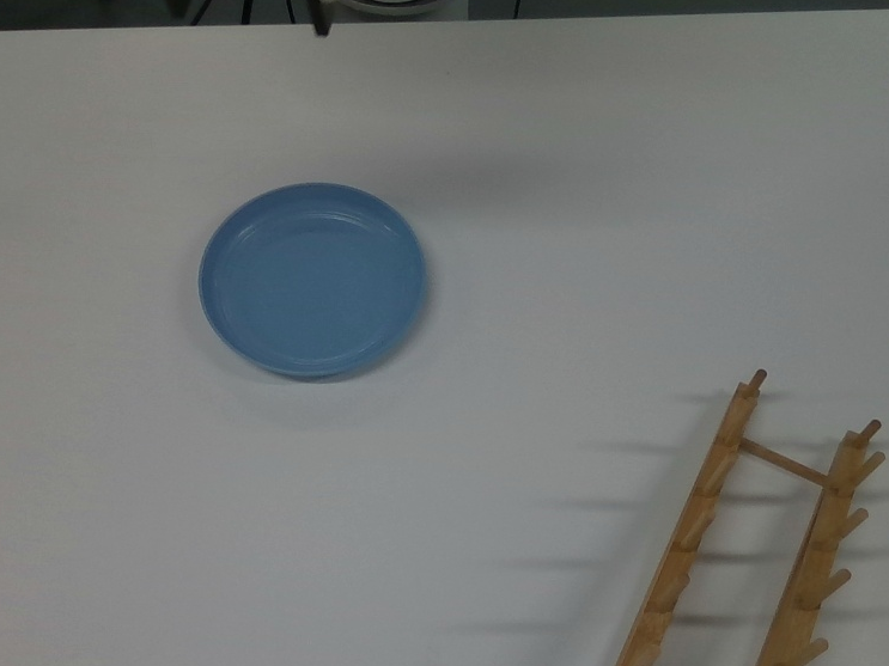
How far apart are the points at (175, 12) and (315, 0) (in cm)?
9.7
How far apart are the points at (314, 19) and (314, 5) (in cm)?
1.1
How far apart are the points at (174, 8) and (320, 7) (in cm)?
9.6
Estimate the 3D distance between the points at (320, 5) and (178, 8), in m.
0.094
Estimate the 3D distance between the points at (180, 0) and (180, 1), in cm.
0.1
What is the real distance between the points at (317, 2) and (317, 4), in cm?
0.1
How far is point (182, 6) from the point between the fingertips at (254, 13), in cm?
4.4
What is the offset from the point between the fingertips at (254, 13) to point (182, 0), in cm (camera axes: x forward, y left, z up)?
-0.3, 4.4, 0.7
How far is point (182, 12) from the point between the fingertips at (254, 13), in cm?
4.4
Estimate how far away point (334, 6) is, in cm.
63.4
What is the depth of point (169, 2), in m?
0.651
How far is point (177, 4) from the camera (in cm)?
65.3
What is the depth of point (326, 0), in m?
0.627
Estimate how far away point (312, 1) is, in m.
0.624
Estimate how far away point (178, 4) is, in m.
0.653
